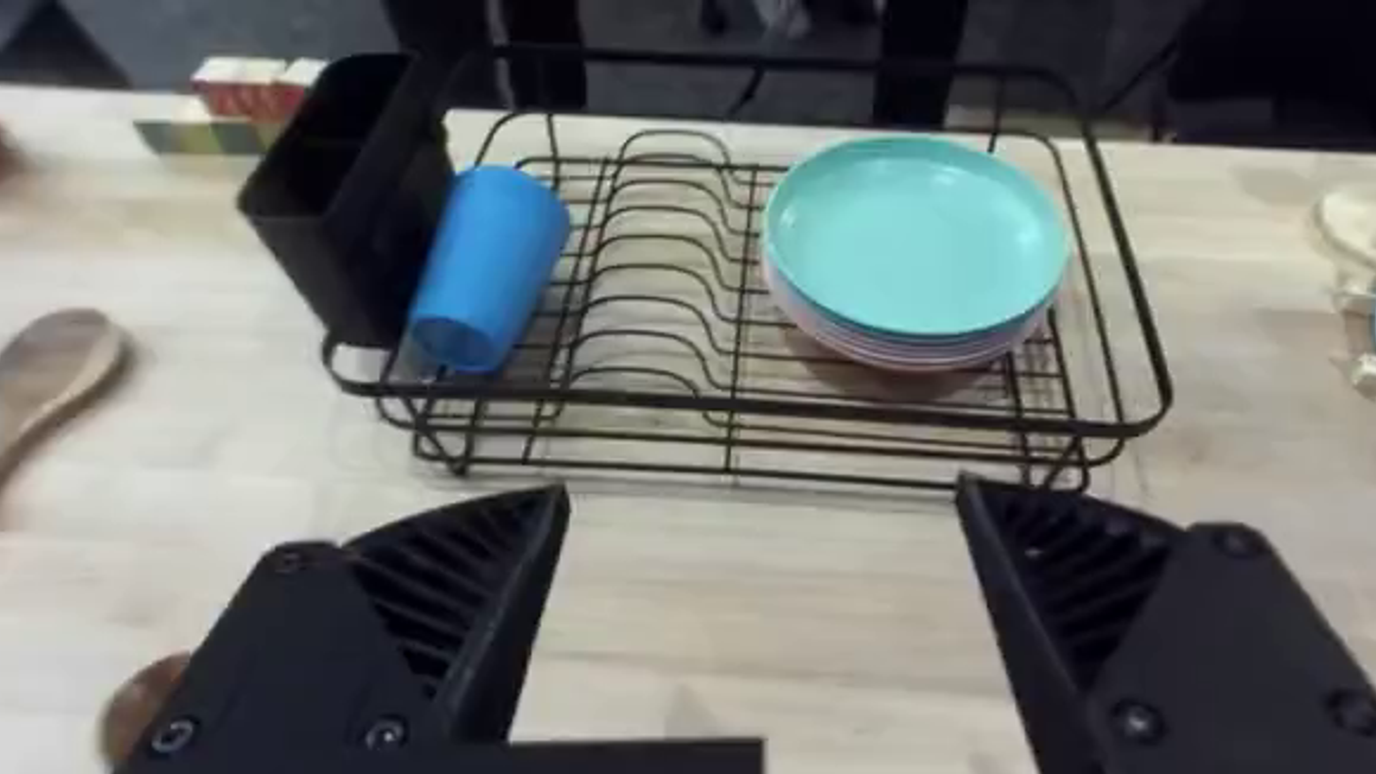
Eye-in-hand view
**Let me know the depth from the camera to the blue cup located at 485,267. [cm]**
47.1 cm

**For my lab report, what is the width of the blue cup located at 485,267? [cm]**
6.0 cm

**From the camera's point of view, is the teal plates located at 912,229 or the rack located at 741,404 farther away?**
the teal plates

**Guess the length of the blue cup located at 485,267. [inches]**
4.7 in

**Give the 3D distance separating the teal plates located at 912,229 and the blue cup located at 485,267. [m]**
0.254 m

